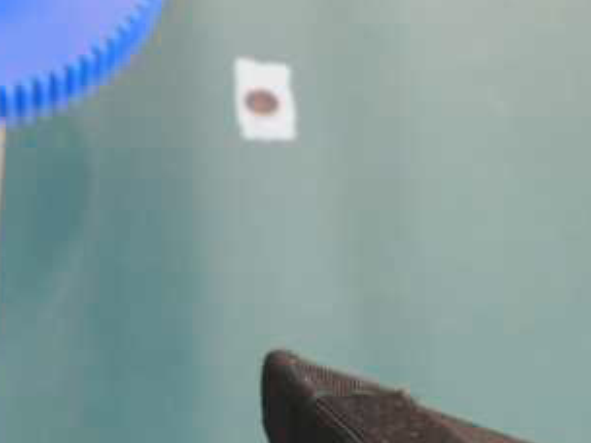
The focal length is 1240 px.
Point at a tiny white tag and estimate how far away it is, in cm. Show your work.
Pixel: (263, 82)
Edges: (236, 100), (294, 100)
Apparent span = 294 - 236 = 58 px
Actual span ≈ 1.9 cm
Distance from the camera = focal length * actual span / apparent span = 1240 * 1.9 / 58 = 40.6 cm
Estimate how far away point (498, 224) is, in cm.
38.5
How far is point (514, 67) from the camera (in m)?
0.418
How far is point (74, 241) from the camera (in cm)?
37.1
